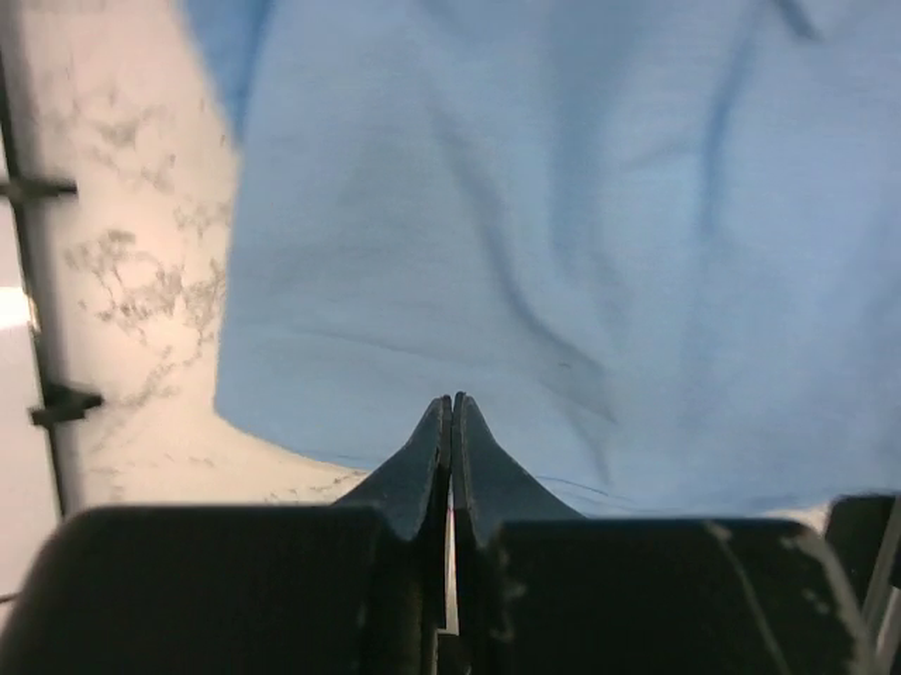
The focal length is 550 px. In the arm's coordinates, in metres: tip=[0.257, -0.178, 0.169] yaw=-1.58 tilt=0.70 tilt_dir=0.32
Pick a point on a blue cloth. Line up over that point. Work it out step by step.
Blue cloth: at (599, 217)
Where the gripper would land: (536, 310)
Offset right in the picture ≈ 0.031 m
Offset up in the picture ≈ 0.049 m
Picture right, in the arm's axes = (cos(yaw), sin(yaw)) = (cos(-1.58), sin(-1.58)) = (-0.009, -1.000)
Picture up, in the arm's axes = (-sin(yaw), cos(yaw)) = (1.000, -0.009)
Move = offset right × picture right + offset up × picture up = 0.031 × (-0.009, -1.000) + 0.049 × (1.000, -0.009) = (0.049, -0.031) m
Goal = tip + move = (0.257, -0.178) + (0.049, -0.031) = (0.306, -0.209) m
Length of the move = √(0.049² + (-0.031)²) = 0.058 m
Already lined up (within 0.02 m)? 0.058 ≥ 0.02, so no
